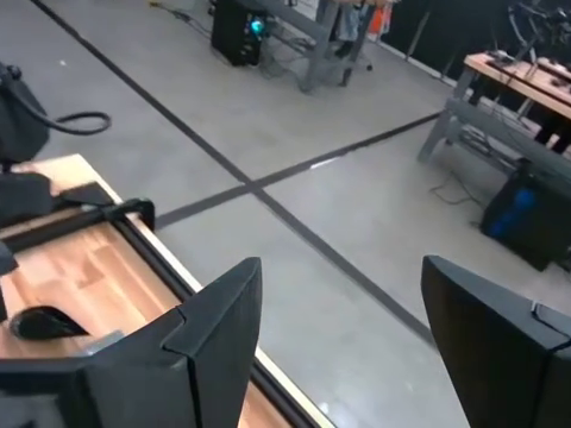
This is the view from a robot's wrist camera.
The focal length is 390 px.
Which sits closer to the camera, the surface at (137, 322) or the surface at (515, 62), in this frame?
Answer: the surface at (137, 322)
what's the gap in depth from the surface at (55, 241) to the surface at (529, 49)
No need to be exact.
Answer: 6 ft
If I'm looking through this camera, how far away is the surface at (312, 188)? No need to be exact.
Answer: 8 ft
